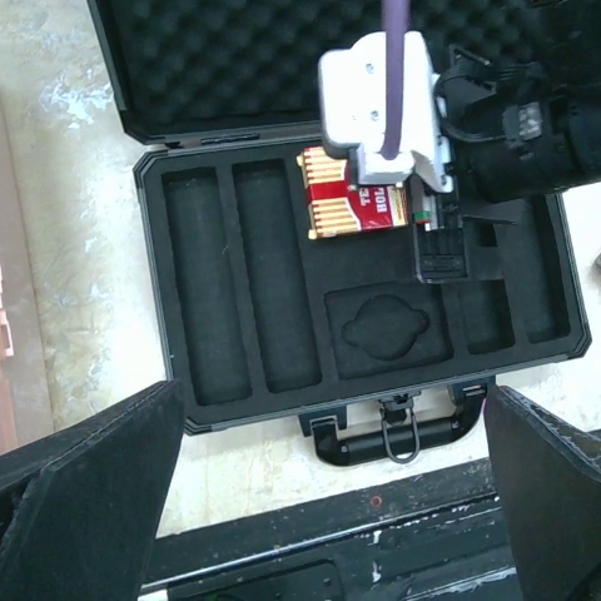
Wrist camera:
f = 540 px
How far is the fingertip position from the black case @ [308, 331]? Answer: 0.273 m
